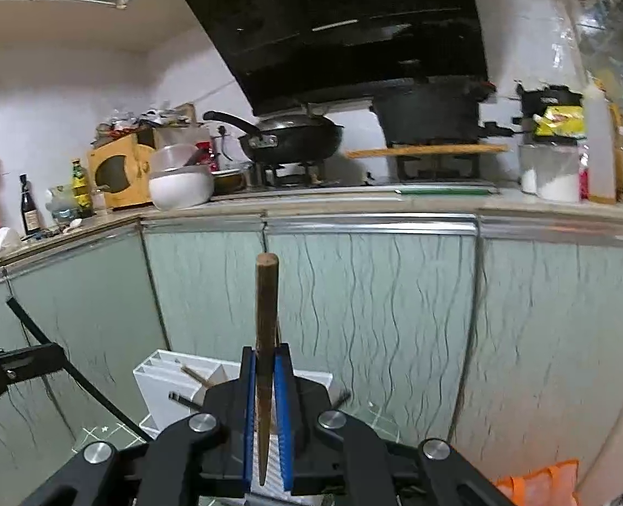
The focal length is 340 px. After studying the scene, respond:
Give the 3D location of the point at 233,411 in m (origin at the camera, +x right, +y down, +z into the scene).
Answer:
(-0.020, 0.042, 0.081)

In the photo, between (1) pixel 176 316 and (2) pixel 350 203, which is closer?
(2) pixel 350 203

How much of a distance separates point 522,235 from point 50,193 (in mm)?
1544

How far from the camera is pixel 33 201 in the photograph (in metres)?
1.00

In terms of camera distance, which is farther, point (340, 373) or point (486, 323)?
point (340, 373)

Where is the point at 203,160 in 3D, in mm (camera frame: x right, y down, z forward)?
(-294, -264, 883)

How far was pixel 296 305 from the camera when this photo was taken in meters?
0.76

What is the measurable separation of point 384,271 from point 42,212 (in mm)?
1310

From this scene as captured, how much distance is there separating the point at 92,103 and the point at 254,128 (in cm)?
102.3

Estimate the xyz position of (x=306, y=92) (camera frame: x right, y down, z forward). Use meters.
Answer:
(-0.003, -0.585, 1.136)

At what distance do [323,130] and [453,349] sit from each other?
64.8cm

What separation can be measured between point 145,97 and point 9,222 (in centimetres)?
95.8

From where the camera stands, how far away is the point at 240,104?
1.33 metres

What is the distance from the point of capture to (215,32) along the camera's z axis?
0.98 meters

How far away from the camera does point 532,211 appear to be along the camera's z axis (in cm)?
48.2

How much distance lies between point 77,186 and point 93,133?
0.28 m

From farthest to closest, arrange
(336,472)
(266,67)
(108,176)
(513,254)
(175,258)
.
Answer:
(108,176) > (266,67) > (175,258) > (513,254) > (336,472)

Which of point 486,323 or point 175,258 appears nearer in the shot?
point 486,323

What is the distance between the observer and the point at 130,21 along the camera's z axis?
107.0 centimetres

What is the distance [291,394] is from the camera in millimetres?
90

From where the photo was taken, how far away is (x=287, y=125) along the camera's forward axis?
2.818 feet

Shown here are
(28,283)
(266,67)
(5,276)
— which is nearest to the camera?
(5,276)

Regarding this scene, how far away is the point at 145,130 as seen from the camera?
1078mm
